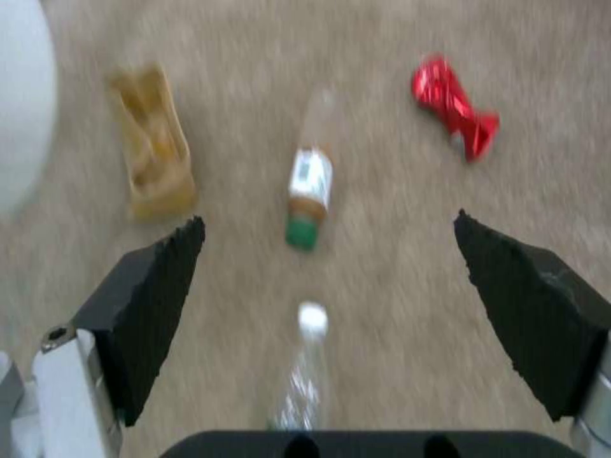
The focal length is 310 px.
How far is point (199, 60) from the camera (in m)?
0.536
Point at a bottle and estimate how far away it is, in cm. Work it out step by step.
Pixel: (312, 166)
Opposite edges: (292, 166), (332, 172)
Size in the image = √((332 - 292)² + (172 - 166)²) = 40 px
Actual size ≈ 5.3 cm
Distance from the camera = focal length × actual size / size in the image = 310 × 5.3 / 40 = 41.1 cm
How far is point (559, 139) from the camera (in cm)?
45.5
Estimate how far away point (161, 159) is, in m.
0.424
